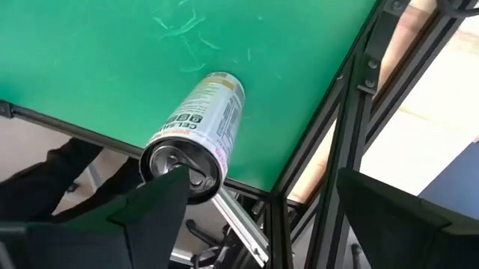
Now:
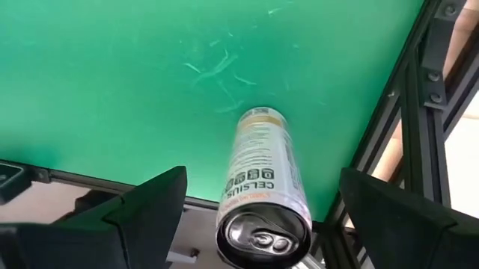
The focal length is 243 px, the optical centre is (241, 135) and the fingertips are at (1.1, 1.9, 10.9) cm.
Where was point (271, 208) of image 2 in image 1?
[191, 146]
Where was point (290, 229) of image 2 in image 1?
[205, 168]
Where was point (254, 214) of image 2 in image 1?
[176, 148]
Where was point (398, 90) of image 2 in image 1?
[345, 74]
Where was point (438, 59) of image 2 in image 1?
[379, 49]
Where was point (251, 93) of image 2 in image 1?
[214, 58]
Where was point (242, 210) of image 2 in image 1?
[166, 143]
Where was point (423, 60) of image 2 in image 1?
[367, 48]
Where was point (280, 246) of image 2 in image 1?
[195, 181]
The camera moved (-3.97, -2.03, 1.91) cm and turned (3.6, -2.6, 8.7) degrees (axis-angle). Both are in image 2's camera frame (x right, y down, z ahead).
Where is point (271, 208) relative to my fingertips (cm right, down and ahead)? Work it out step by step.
Same point in image 1: (191, 146)
Lens distortion: small
Corrected for the turn = (191, 146) rotated by (-3.6, 2.6, -8.7) degrees = (205, 168)
Parallax in x = 205 − 271 = -66 px
Pixels from centre = 205 − 241 = -36 px
Depth = (focal length × move right − pixels from centre × move ahead) / parallax = (243 × (-3.97) − (-36) × 1.91) / (-66) = (-964.71 − (-68.76)) / (-66) = -895.95 / (-66) = 13.6 cm
Right of the camera = (x − centre x) × depth / focal length = (271 − 241) × 13.6 / 243 = 1.7 cm
Down from the camera = (y − centre y) × depth / focal length = (208 − 135) × 13.6 / 243 = 4.1 cm
Offset = (right, down, depth) − fingertips = (1.7, 4.1, 13.6) − (1.1, 1.9, 10.9) = (0.6, 2.2, 2.7) cm
Between the fingers? no
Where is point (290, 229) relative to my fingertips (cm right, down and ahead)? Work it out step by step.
Same point in image 1: (205, 168)
Lens distortion: small
Corrected for the turn = (205, 168) rotated by (-3.6, 2.6, -8.7) degrees = (222, 188)
Parallax in x = 222 − 290 = -68 px
Pixels from centre = 222 − 241 = -19 px
Depth = (focal length × move right − pixels from centre × move ahead) / parallax = (243 × (-3.97) − (-19) × 1.91) / (-68) = (-964.71 − (-36.29)) / (-68) = -928.42 / (-68) = 13.7 cm
Right of the camera = (x − centre x) × depth / focal length = (290 − 241) × 13.7 / 243 = 2.8 cm
Down from the camera = (y − centre y) × depth / focal length = (229 − 135) × 13.7 / 243 = 5.3 cm
Offset = (right, down, depth) − fingertips = (2.8, 5.3, 13.7) − (1.1, 1.9, 10.9) = (1.7, 3.4, 2.8) cm
Between the fingers? no
